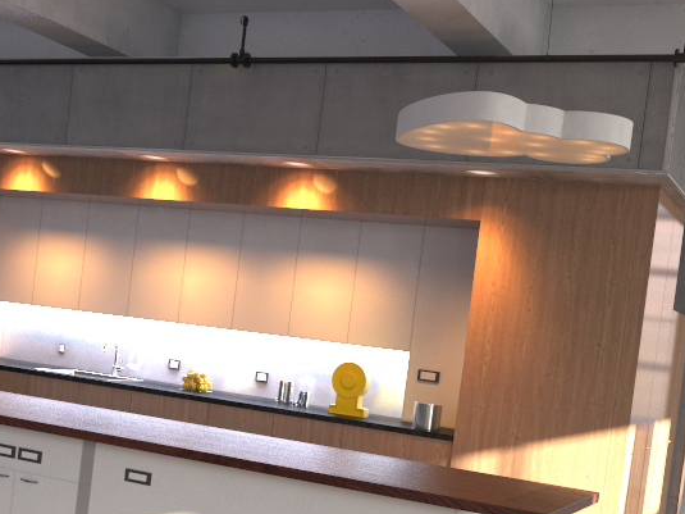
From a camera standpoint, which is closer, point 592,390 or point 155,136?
point 592,390

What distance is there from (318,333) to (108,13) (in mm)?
2758

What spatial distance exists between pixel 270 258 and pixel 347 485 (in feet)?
11.9

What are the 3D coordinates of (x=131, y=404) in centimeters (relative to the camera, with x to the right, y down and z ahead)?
(-157, 109, 831)

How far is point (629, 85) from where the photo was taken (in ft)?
21.7

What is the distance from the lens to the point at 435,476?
18.6 feet

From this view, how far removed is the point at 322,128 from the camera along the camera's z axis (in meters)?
7.37

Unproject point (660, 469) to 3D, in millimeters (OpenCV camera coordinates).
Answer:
(2315, 1555, 8318)

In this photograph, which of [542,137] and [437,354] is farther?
[437,354]

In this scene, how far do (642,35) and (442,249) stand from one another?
6.21 ft

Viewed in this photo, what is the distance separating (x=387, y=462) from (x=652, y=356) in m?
2.26

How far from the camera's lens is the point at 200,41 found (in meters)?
9.04

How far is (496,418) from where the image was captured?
7.21 m

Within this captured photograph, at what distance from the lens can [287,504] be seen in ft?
17.8

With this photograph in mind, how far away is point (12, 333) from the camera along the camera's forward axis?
9.79 metres

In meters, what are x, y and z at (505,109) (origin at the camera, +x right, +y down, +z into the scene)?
(0.73, -0.66, 5.29)

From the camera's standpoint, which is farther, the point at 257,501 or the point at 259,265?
the point at 259,265

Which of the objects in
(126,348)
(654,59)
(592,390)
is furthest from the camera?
(126,348)

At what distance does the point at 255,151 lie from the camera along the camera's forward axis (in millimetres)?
7545

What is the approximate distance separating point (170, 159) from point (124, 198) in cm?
61

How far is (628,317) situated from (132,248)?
4049 mm

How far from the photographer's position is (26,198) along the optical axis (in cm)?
957

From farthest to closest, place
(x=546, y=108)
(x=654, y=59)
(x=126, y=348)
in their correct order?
(x=126, y=348)
(x=654, y=59)
(x=546, y=108)
